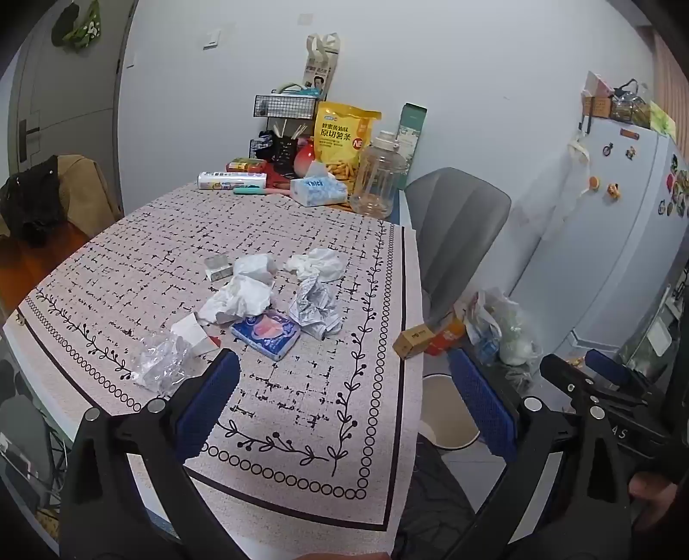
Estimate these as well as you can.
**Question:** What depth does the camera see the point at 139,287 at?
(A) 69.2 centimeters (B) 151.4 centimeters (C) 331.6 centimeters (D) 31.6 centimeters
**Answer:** D

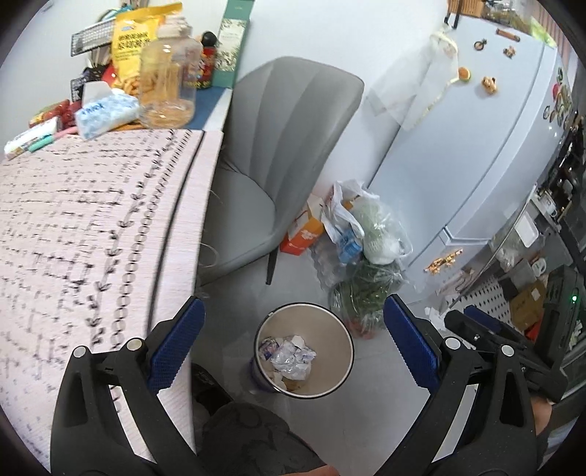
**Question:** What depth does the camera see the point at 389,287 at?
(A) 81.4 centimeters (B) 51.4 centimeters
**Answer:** A

